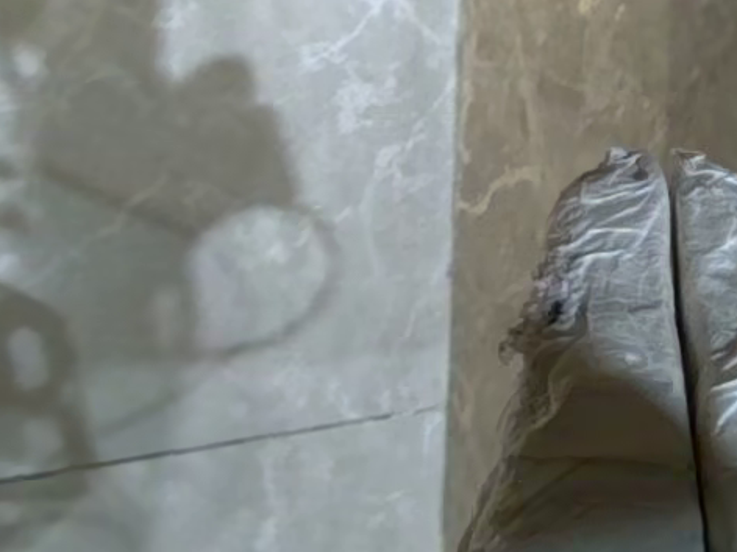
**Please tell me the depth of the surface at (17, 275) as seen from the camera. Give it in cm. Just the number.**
54.3

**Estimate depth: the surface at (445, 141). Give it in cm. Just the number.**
61.7

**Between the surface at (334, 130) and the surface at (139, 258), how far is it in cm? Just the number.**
12.5

